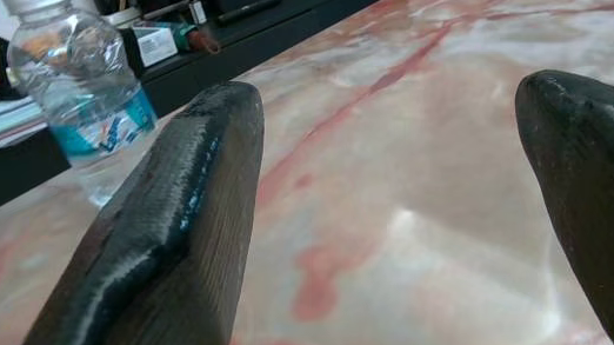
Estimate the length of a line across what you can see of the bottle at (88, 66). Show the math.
Physical size ≈ 5.2 cm
Edge pixels: (35, 101), (123, 45)
Size in pixels = sqrt((123 - 35)^2 + (101 - 45)^2) = 104 px
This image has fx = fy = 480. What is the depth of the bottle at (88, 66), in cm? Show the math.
Distance from the camera = focal length * physical size / size in pixels = 480 * 5.2 / 104 = 24.0 cm
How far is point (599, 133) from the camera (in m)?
0.069
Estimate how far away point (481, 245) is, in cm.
21.2
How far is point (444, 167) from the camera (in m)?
0.261
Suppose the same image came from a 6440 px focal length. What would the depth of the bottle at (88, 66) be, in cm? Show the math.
Distance from the camera = focal length * physical size / size in pixels = 6440 * 5.2 / 104 = 322.0 cm
